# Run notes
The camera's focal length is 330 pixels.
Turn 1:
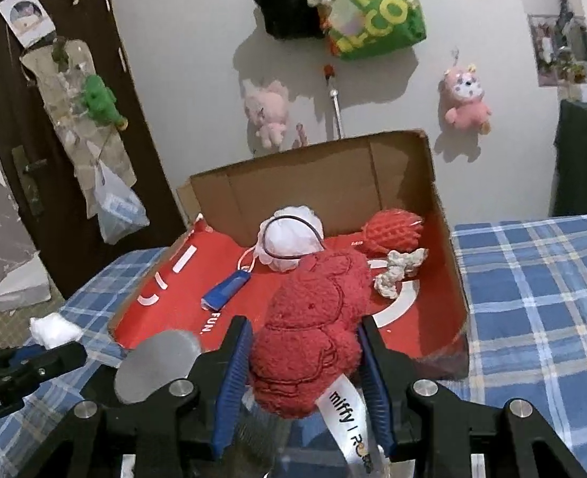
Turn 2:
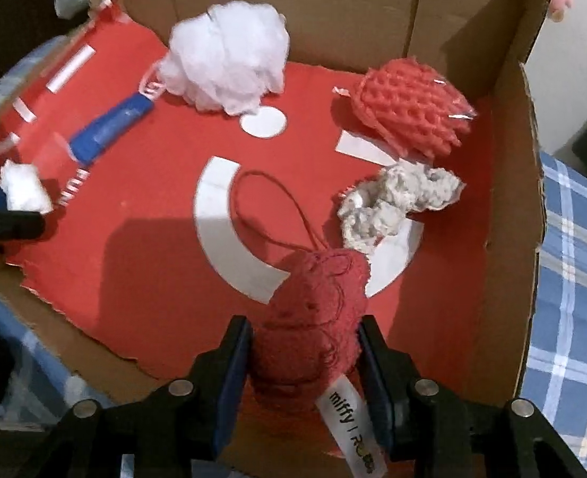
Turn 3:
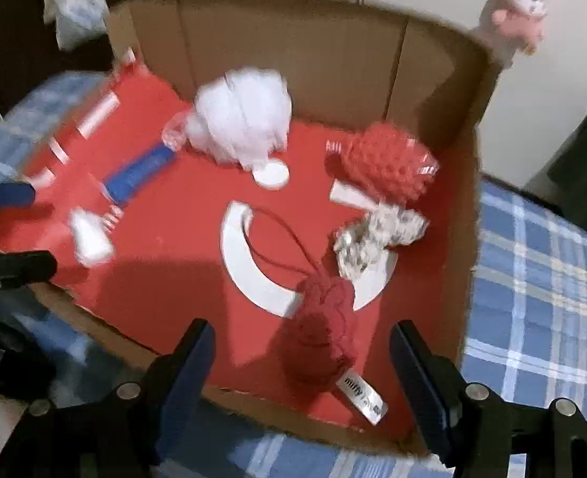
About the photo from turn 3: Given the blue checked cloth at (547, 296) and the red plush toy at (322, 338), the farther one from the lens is the blue checked cloth.
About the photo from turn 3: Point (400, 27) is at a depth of 0.21 metres.
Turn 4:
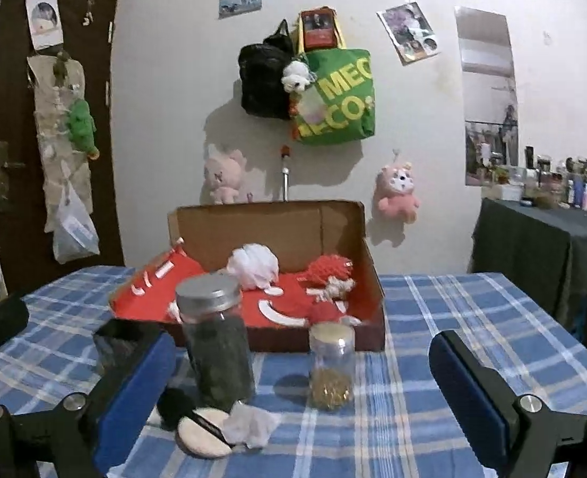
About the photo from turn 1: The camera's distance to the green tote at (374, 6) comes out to 0.79 metres.
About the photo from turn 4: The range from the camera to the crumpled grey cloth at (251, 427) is 0.24 metres.
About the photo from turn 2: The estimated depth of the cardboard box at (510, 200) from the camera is 0.12 metres.
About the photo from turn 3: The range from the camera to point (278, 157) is 0.29 metres.
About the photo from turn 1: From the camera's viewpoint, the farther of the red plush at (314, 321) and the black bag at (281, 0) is the black bag.
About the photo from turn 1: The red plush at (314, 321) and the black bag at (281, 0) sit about 1.09 metres from each other.
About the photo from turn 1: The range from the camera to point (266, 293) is 0.40 metres.
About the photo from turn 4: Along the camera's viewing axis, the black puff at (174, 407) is 0.25 metres out.
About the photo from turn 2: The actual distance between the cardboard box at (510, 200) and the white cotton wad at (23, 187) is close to 0.27 metres.
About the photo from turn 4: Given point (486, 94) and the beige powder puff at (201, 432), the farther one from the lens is point (486, 94).
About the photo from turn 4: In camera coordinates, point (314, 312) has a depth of 0.41 metres.
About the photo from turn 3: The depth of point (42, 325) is 0.20 metres.
